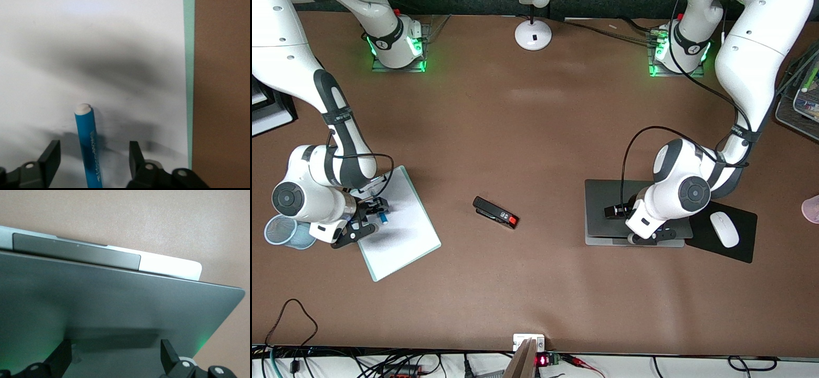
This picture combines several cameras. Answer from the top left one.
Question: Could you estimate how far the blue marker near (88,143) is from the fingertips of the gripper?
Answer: 9 millimetres

